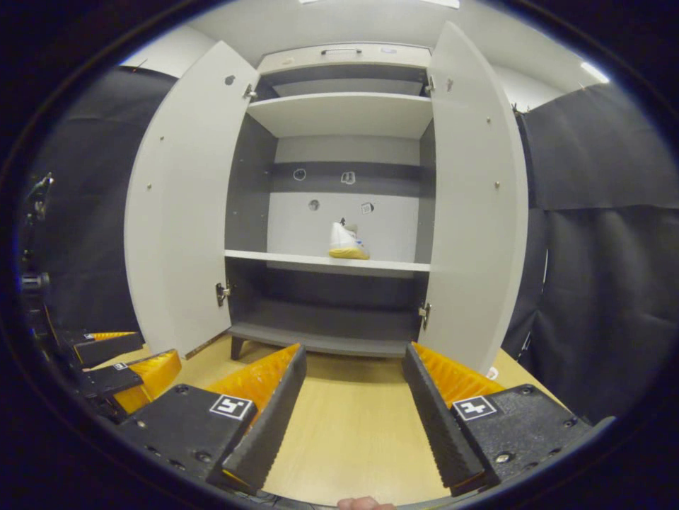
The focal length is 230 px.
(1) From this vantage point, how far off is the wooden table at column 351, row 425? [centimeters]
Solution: About 30.9cm
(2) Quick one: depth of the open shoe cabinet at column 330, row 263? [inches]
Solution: About 17.3in
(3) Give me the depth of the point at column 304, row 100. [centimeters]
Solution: About 44.4cm
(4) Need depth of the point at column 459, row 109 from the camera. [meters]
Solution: About 0.251m
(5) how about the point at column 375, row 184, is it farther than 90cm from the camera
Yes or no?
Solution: No
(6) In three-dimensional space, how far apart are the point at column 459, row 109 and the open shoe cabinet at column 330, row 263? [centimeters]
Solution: About 39.9cm
